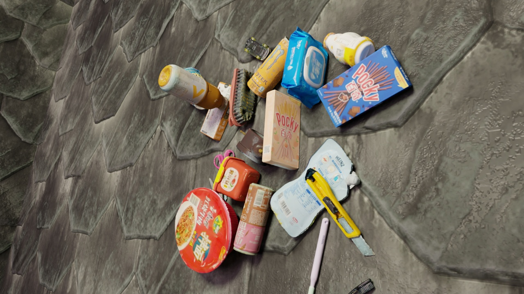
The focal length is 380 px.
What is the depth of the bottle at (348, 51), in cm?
74.5
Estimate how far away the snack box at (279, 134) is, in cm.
80.1
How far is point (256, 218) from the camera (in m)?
0.78
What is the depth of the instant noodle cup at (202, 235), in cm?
87.7
